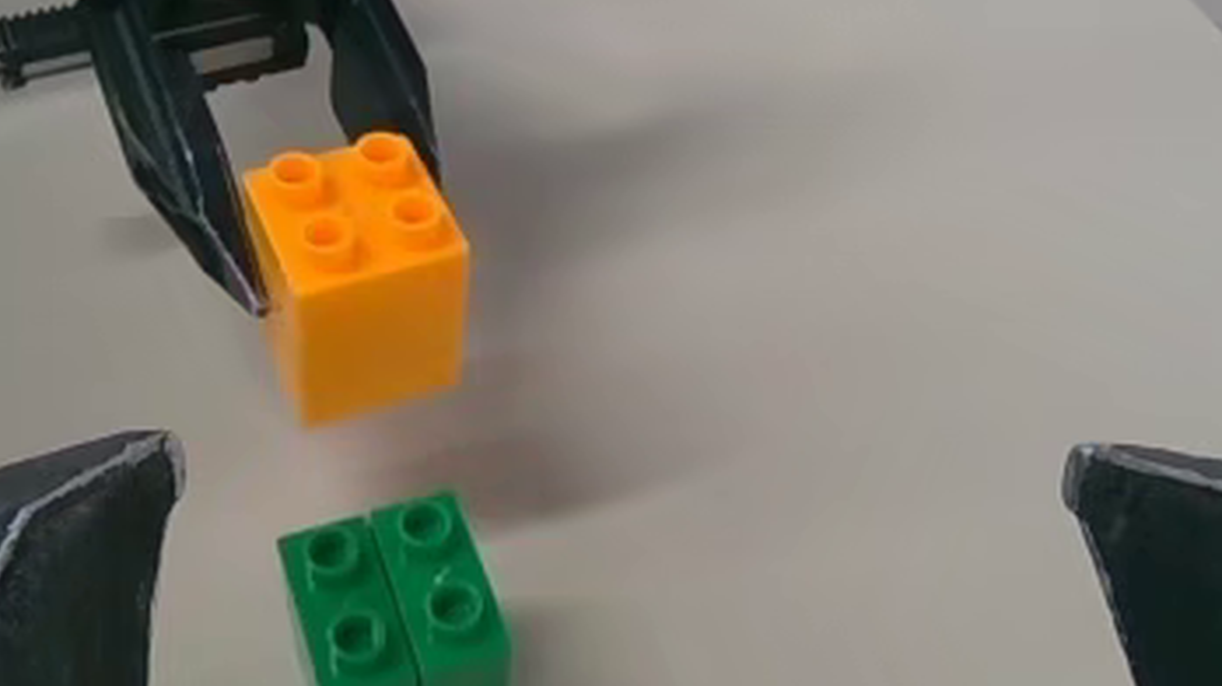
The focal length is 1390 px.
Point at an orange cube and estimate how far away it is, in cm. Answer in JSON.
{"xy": [365, 257], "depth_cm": 22.6}
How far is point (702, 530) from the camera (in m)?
0.268
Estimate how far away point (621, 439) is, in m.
0.281
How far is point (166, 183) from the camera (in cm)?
25.4
